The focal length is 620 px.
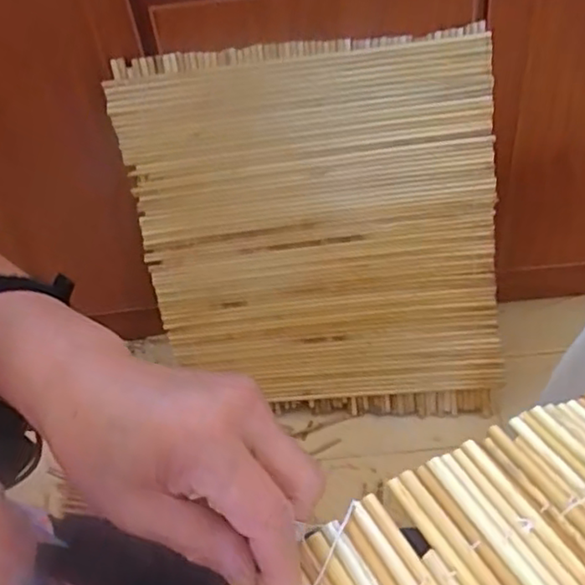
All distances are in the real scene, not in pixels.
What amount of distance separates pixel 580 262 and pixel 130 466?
872 mm

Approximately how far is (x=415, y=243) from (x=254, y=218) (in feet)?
0.688

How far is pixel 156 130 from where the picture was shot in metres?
0.738

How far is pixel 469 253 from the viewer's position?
30.99 inches

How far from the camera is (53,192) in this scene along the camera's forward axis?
0.840 meters

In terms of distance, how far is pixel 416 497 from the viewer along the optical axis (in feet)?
0.932

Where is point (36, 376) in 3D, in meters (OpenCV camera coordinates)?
(-0.113, 0.037, 0.281)

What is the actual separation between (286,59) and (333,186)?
0.161 metres

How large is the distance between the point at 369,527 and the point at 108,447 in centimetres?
12.0

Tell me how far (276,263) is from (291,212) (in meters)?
0.072

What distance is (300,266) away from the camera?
2.666 ft

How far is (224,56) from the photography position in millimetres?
710

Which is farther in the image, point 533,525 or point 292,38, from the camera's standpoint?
point 292,38

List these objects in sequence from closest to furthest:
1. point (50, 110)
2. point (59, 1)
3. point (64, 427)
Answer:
point (64, 427) → point (59, 1) → point (50, 110)

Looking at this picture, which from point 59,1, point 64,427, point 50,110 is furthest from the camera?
point 50,110

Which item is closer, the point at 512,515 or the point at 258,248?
the point at 512,515

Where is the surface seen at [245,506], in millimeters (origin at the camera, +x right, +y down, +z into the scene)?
(-17, 79, 233)

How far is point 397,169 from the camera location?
76.0 centimetres

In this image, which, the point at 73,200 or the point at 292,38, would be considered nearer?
the point at 292,38

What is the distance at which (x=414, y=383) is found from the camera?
859 mm

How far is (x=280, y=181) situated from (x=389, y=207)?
0.142 metres

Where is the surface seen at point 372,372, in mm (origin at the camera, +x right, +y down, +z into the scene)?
(112, 109, 857)

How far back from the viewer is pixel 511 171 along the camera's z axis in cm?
84.6
